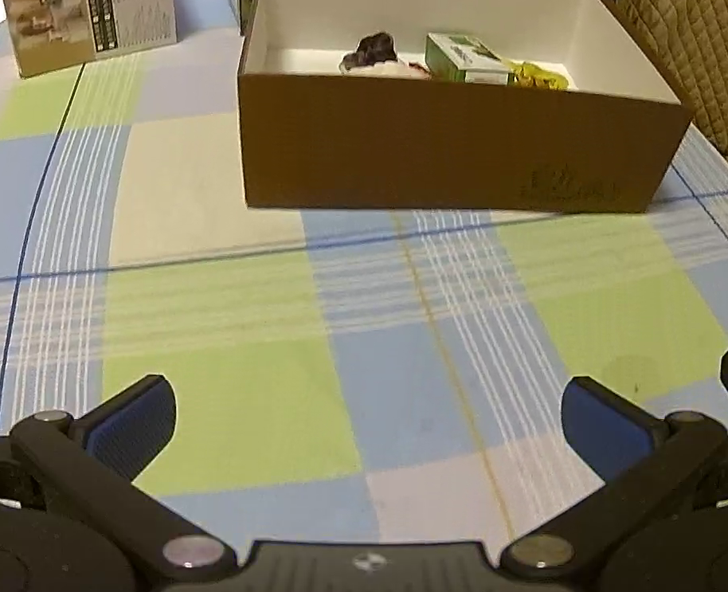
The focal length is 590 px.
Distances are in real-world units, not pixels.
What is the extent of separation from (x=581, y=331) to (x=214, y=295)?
253 mm

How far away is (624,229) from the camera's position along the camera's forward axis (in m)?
0.463

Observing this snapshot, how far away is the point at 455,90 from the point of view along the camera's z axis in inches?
14.47

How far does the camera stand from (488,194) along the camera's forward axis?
1.463 ft

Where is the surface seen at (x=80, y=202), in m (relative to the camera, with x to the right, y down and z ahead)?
(-0.228, -0.071, 0.433)

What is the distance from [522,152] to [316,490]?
10.74 inches

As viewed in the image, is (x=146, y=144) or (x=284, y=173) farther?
(x=146, y=144)

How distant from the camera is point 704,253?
451 millimetres

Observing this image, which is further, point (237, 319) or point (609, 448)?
point (237, 319)

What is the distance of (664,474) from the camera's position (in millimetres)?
76

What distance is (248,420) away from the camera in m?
0.339

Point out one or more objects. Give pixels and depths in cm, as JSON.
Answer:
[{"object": "checked tablecloth", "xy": [307, 336], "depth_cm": 38.0}]

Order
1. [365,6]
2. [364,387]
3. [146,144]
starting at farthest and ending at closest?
[365,6] > [146,144] > [364,387]

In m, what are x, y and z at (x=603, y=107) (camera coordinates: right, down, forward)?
(0.170, -0.131, 0.381)

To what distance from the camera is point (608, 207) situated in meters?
0.466

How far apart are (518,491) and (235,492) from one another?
0.158 metres

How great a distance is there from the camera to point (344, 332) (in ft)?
1.256

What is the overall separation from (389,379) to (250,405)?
8.6cm
